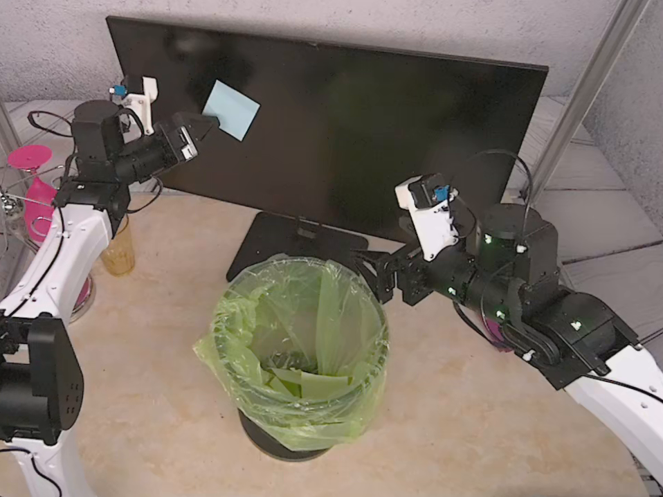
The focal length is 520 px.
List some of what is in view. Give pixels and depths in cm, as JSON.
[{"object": "black mesh trash bin", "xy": [254, 441], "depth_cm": 85.8}, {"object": "black flat monitor", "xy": [317, 139], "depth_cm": 108.5}, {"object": "black monitor stand base", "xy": [270, 235], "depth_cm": 114.0}, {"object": "green plastic bin liner", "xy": [298, 347], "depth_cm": 87.6}]
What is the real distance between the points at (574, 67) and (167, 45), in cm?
78.5
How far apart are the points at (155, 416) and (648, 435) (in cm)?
69.8
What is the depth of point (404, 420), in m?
0.89
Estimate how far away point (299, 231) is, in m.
1.12
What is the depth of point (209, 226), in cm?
118.4
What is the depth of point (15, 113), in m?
1.10
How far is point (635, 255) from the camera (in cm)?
94.0
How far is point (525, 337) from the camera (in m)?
0.48
